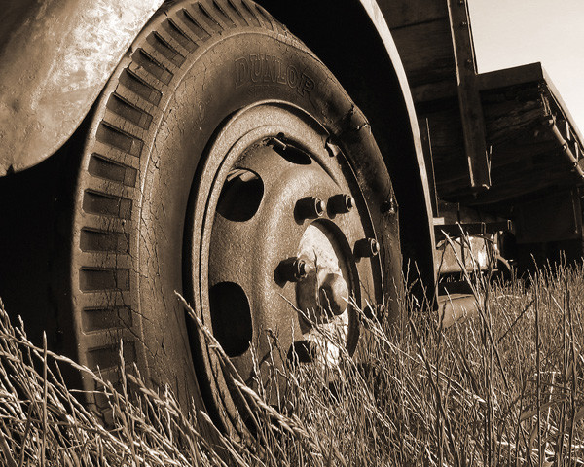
Query: In this picture, how far from the camera is the hub cap?
Options: 3.20 meters | 5.75 meters | 0.99 meters | 1.78 meters
Result: 1.78 meters
Query: nearer the camera? the point at 274,249 or the point at 383,62
Options: the point at 383,62 | the point at 274,249
Result: the point at 274,249
Query: Tell me the distance from the viewpoint to the point at 214,52.
Options: 1.70 meters | 1.04 meters
Result: 1.70 meters
Query: How far is the point at 188,18 from me, looking through this camera?
Options: 1.06 meters | 1.67 meters
Result: 1.67 meters
Query: how far is the point at 383,62 from the hub cap at 278,248 in real life
Options: 0.57 meters | 1.08 meters
Result: 0.57 meters
